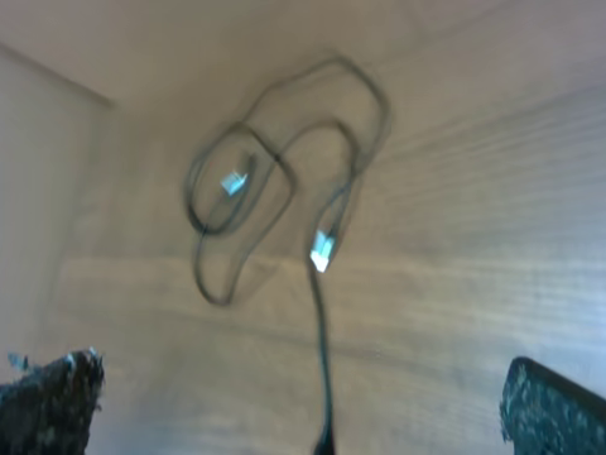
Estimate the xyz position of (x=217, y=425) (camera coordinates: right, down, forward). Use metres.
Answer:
(-0.087, 0.202, 0.420)

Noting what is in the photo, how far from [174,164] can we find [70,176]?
1.435 ft

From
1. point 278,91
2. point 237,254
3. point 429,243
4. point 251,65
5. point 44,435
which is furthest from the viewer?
point 251,65

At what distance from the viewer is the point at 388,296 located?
326mm

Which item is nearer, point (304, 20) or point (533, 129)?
point (533, 129)

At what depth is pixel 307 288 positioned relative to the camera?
0.388 meters

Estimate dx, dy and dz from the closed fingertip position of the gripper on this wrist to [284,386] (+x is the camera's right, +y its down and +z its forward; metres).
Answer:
(-0.017, 0.110, 0.278)

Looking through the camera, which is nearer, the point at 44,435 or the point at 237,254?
the point at 44,435

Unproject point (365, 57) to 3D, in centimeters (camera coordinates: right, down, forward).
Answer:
(6.6, -17.9, 42.8)

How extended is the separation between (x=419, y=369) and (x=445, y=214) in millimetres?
116

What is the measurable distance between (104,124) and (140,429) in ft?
2.517

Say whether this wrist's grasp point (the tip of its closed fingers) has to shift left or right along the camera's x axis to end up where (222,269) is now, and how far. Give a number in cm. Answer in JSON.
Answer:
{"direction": "left", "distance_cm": 9.6}

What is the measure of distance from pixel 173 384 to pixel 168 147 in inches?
15.77

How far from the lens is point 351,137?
40.7 centimetres

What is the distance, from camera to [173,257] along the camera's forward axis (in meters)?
0.585

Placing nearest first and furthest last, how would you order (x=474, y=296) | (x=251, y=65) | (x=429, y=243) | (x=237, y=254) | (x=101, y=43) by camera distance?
(x=474, y=296) < (x=429, y=243) < (x=237, y=254) < (x=251, y=65) < (x=101, y=43)

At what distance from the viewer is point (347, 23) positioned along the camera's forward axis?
1.531 ft

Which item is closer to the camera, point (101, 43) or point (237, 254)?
point (237, 254)

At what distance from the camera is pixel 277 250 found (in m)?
0.434

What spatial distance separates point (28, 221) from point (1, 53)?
358 mm

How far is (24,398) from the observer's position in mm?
71

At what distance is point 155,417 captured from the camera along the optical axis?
1.635ft

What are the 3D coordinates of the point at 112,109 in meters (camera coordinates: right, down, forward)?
(-0.473, -0.294, 1.020)

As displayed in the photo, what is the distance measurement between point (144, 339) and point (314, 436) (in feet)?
1.089

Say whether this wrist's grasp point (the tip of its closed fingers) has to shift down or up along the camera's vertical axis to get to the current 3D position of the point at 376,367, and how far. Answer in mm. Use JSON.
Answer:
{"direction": "down", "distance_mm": 73}

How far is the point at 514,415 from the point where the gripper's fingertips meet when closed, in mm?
47

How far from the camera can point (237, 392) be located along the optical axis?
1.354ft
